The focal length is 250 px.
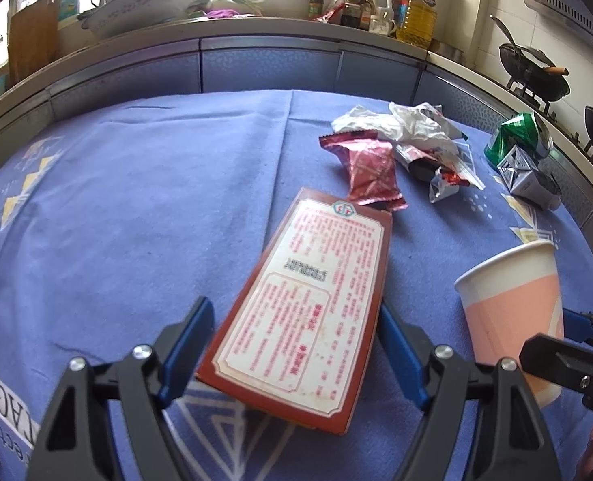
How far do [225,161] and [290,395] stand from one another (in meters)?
0.181

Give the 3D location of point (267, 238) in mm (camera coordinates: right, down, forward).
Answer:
(-18, -1, 153)

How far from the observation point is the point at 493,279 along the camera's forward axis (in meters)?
0.097

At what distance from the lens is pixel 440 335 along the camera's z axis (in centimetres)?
12.3

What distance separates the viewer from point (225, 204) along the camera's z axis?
16.7 cm

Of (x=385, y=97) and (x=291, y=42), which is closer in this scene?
(x=291, y=42)

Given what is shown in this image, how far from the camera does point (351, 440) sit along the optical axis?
0.088m

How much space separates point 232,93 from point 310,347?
0.363 m

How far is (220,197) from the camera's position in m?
0.171

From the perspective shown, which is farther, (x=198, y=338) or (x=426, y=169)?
(x=426, y=169)

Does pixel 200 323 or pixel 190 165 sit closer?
pixel 200 323

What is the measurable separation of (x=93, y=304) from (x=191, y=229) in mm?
83

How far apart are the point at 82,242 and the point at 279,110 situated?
0.832 feet

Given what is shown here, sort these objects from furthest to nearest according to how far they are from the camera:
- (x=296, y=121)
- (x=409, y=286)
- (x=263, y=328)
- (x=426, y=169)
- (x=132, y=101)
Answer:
(x=132, y=101), (x=296, y=121), (x=426, y=169), (x=409, y=286), (x=263, y=328)

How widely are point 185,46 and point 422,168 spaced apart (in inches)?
21.11

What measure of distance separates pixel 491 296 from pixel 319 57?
0.693 meters

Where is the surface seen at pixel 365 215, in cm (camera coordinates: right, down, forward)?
(3.9, -1.4, 13.7)

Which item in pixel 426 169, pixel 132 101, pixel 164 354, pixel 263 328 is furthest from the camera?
pixel 132 101

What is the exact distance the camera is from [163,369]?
6.6 cm

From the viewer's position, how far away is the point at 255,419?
92mm

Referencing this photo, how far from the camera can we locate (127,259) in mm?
132

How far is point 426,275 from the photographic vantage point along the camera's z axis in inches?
5.86

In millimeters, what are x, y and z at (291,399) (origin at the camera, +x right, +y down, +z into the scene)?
(-2, 56, 75)
